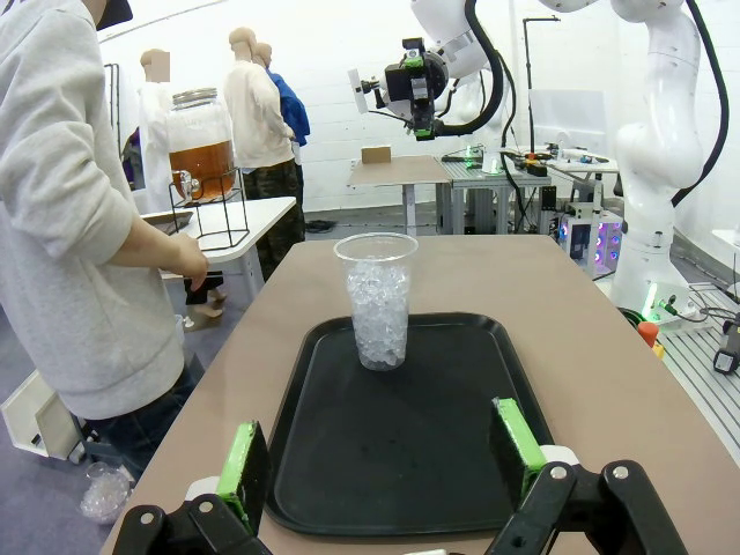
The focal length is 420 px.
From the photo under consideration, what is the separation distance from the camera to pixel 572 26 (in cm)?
328.7

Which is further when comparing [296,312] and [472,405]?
[296,312]

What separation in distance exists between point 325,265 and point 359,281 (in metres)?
0.384

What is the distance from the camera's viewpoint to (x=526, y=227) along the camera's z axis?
8.951ft

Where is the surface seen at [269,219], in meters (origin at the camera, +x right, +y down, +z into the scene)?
(-0.310, -0.230, 1.148)

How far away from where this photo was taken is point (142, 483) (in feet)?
1.097

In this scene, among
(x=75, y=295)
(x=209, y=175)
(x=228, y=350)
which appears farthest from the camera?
(x=209, y=175)

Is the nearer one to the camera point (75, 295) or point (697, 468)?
point (697, 468)

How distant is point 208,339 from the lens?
228.3 cm

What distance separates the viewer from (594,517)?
0.086m

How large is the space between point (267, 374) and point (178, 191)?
58.4 cm

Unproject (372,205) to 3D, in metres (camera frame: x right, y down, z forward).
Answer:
(-0.061, -0.989, 4.284)

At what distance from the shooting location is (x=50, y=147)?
32.3cm

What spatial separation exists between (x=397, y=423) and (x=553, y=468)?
334 millimetres

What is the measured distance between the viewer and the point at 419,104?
56.0 centimetres

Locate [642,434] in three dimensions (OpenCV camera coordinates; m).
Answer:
(0.270, 0.138, 0.354)

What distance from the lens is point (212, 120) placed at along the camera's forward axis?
84.6 cm

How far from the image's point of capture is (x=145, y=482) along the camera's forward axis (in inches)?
13.21

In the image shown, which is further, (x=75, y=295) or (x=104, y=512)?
(x=104, y=512)

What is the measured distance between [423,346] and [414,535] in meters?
0.275

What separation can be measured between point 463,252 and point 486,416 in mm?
482

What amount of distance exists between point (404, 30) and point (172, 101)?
341.7 cm

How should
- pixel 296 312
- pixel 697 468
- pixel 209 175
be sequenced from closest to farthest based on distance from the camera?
pixel 697 468
pixel 296 312
pixel 209 175
